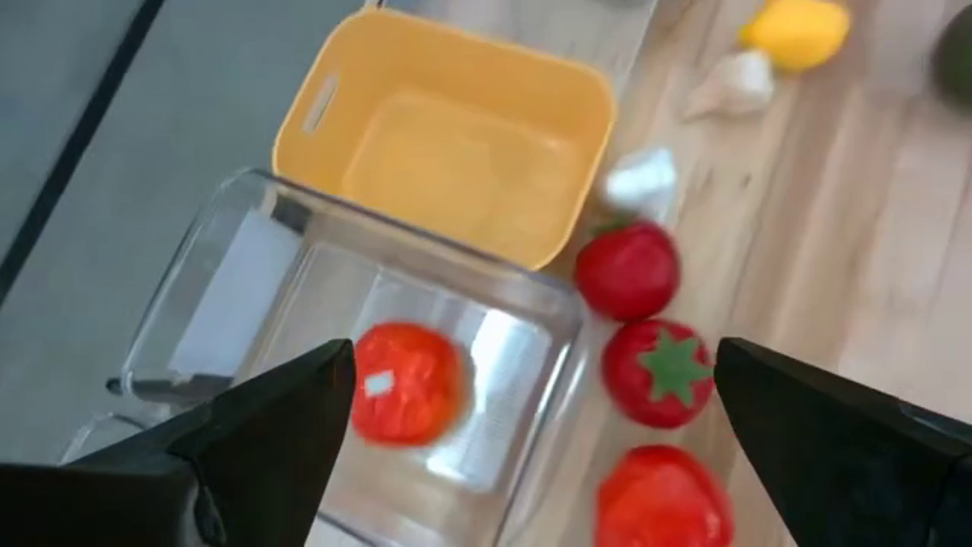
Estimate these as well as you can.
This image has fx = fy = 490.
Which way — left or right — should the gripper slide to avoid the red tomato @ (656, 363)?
Left
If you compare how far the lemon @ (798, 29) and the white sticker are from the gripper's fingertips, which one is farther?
The lemon
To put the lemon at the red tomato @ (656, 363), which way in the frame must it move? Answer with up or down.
Down
